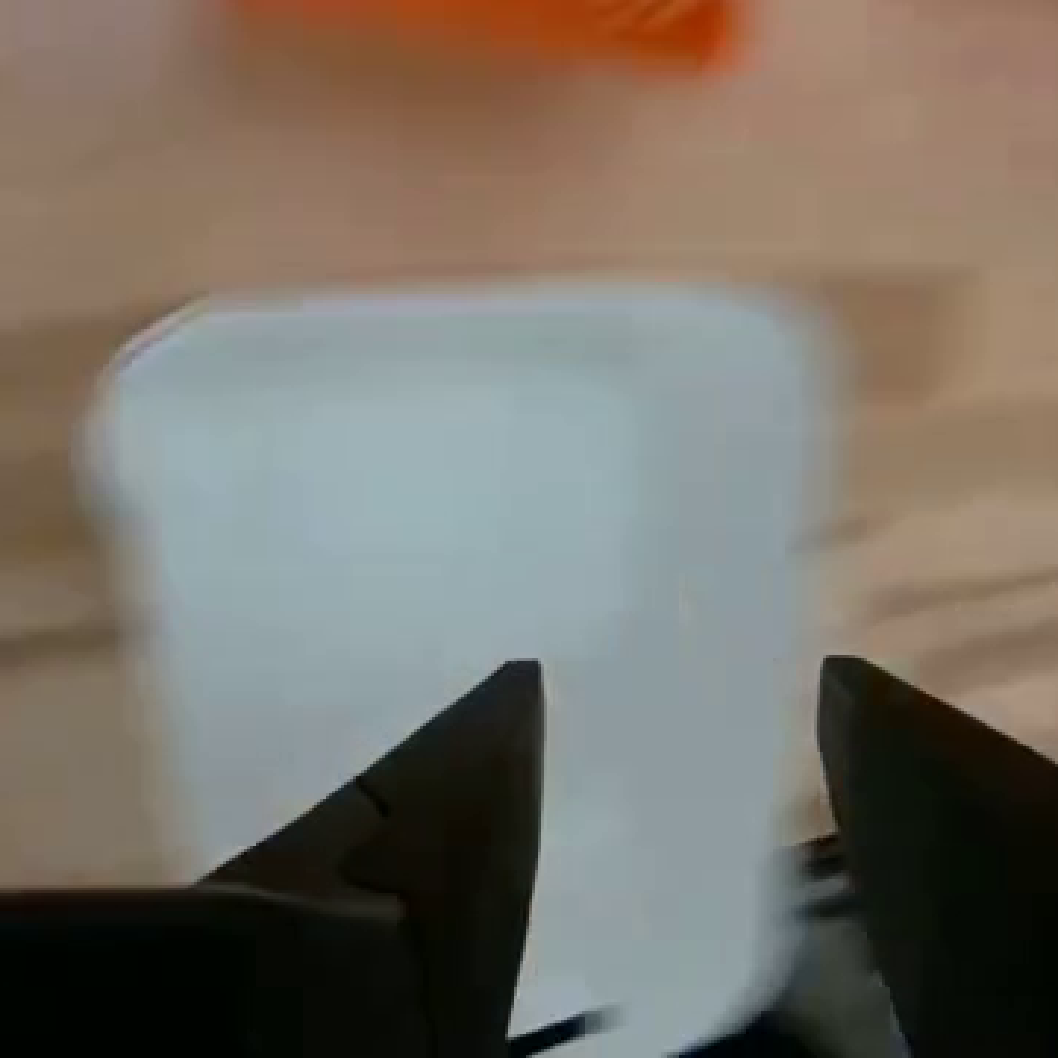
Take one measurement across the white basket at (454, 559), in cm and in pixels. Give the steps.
Physical size ≈ 24.0 cm
Edge pixels: (148, 671), (797, 671)
Size in pixels = 797 - 148 = 649 px
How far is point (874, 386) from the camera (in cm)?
35.6
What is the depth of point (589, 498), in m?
0.32
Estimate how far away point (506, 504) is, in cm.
31.0
